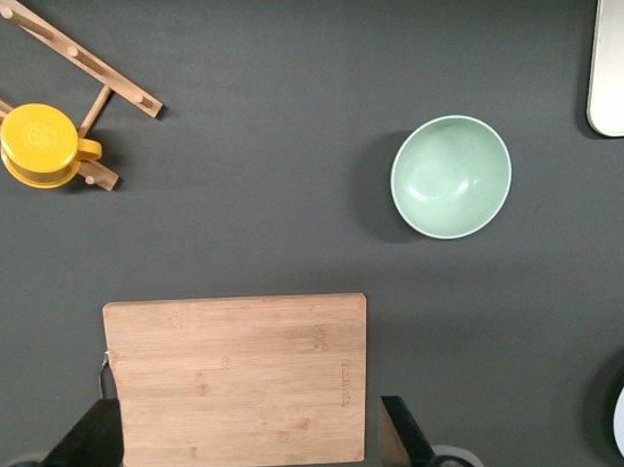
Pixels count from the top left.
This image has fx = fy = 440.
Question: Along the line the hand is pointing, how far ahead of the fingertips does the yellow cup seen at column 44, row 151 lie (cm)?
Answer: about 27.1 cm

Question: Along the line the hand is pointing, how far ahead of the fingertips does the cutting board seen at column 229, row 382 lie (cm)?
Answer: about 40.1 cm

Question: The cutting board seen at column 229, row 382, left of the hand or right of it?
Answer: left

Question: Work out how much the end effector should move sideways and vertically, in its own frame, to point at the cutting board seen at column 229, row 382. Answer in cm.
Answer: 5.7 cm left; 13.4 cm down

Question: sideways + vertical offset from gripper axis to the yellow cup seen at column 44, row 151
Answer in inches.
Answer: 8.5 in left; 5.6 in up

